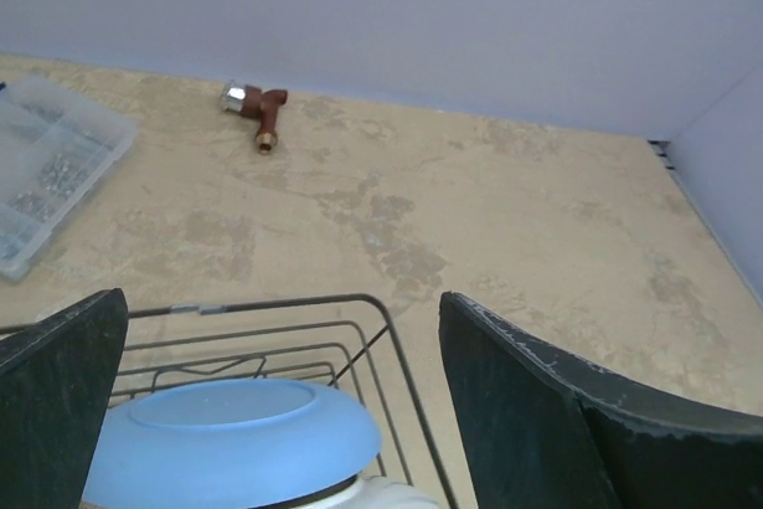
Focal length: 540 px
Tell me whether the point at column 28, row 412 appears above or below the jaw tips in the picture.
The point at column 28, row 412 appears below the jaw tips in the picture.
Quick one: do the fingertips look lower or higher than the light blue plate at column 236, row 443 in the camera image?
The fingertips are higher in the camera image.
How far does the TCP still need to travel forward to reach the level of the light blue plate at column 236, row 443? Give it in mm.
Approx. 14 mm.
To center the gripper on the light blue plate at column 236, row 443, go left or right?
Hmm, left.
